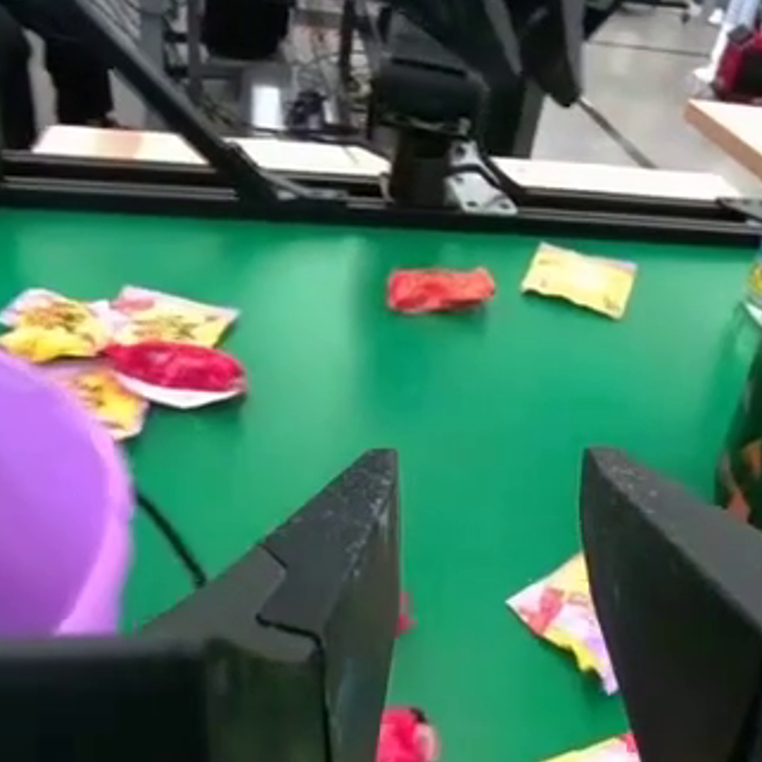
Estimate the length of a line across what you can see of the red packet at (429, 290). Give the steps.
Real span ≈ 8.0 cm
Edge pixels: (388, 290), (494, 290)
Span in the image = 494 − 388 = 106 px
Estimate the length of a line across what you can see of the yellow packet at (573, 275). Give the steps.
Real span ≈ 8.1 cm
Edge pixels: (533, 263), (629, 292)
Span in the image = √((629 − 533)² + (292 − 263)²) = 100 px
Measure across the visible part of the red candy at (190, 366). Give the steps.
Real span ≈ 7.7 cm
Edge pixels: (109, 359), (244, 372)
Span in the image = √((244 − 109)² + (372 − 359)²) = 136 px
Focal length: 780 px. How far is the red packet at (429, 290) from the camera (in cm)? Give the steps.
Depth = focal length × real span ÷ span in the image = 780 × 8.0 ÷ 106 = 58.9 cm
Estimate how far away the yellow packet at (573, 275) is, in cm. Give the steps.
Depth = focal length × real span ÷ span in the image = 780 × 8.1 ÷ 100 = 63.2 cm
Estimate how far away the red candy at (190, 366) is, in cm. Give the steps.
Depth = focal length × real span ÷ span in the image = 780 × 7.7 ÷ 136 = 44.2 cm
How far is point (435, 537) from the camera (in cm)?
39.5
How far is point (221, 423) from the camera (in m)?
0.443
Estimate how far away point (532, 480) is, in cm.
43.9
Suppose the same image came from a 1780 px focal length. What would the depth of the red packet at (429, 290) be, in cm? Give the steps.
Depth = focal length × real span ÷ span in the image = 1780 × 8.0 ÷ 106 = 134.3 cm
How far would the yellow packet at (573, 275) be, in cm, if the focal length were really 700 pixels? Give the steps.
Depth = focal length × real span ÷ span in the image = 700 × 8.1 ÷ 100 = 56.7 cm
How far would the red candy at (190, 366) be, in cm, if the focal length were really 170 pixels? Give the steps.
Depth = focal length × real span ÷ span in the image = 170 × 7.7 ÷ 136 = 9.6 cm
